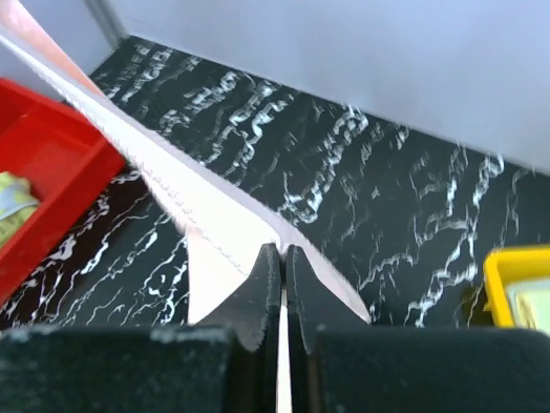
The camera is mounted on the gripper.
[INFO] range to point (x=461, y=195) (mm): 550
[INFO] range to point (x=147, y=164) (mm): 175
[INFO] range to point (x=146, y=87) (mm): 754
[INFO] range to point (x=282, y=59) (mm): 656
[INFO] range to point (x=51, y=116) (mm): 673
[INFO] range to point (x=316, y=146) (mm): 630
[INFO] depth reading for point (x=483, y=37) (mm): 444
